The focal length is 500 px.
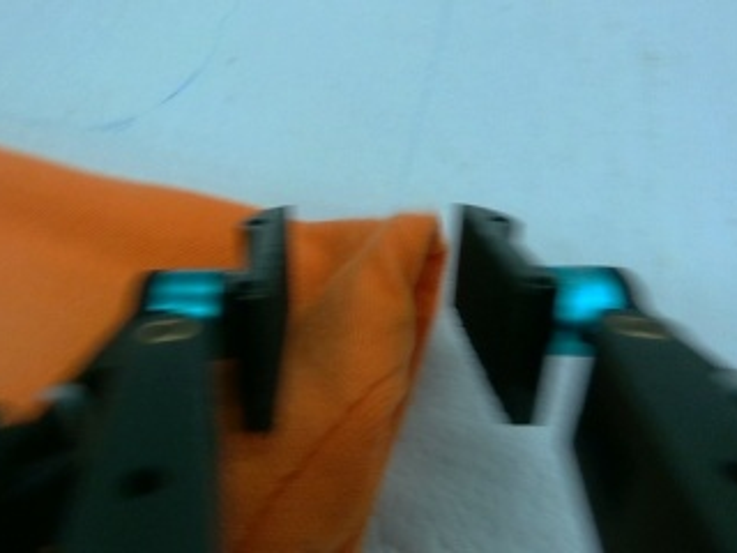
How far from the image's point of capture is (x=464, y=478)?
107 millimetres

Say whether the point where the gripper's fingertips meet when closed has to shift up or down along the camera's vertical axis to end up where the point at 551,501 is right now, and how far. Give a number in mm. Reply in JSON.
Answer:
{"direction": "down", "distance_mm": 40}

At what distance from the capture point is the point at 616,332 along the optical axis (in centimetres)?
7.4

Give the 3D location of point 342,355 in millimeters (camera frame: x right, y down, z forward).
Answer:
(-5, 16, 99)

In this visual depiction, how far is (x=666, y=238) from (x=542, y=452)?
6.4 cm

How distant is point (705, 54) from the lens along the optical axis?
0.155 meters

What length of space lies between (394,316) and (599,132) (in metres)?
0.087

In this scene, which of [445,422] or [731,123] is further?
[731,123]

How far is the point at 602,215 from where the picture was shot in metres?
0.133

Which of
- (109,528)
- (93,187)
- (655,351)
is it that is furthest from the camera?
(93,187)

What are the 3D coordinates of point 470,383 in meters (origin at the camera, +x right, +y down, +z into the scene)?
(0.023, 0.024, 0.115)

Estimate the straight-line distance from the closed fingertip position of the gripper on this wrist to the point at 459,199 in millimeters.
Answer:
42

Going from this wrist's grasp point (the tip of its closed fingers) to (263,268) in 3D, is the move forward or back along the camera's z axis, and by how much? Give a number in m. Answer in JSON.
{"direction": "back", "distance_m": 0.030}

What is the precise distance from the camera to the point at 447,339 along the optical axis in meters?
0.109

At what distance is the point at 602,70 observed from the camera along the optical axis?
154 mm

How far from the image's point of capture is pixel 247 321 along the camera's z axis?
0.079 meters

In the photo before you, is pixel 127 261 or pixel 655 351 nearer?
pixel 655 351

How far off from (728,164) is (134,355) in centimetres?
15.2

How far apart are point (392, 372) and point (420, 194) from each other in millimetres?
56

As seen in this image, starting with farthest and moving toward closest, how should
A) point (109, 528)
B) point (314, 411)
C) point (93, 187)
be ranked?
point (93, 187) → point (314, 411) → point (109, 528)

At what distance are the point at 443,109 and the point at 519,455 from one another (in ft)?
0.315

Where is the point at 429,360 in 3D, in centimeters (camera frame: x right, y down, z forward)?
(1.3, 1.8, 11.0)

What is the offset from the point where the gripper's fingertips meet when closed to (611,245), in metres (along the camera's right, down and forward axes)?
(0.060, -0.014, 0.017)

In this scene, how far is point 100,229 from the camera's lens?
11.8 centimetres

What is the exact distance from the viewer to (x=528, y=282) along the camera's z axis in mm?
80

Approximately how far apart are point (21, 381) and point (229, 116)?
9.1cm
